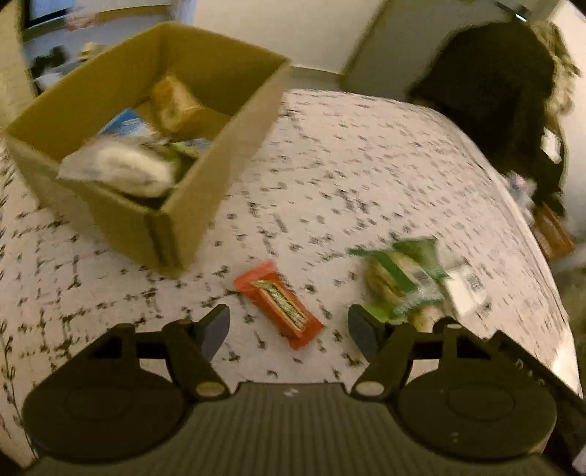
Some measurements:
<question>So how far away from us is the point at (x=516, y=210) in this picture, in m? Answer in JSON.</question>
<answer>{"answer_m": 0.428}</answer>
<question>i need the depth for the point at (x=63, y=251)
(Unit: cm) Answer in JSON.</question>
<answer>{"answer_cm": 16.1}</answer>
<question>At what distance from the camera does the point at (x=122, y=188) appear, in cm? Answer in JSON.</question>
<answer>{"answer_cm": 11.0}</answer>
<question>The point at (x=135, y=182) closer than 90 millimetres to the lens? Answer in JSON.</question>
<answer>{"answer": false}</answer>
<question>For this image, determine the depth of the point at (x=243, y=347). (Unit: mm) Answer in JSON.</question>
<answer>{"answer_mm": 175}</answer>
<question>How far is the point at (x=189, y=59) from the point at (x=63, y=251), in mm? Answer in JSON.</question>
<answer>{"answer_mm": 219}</answer>
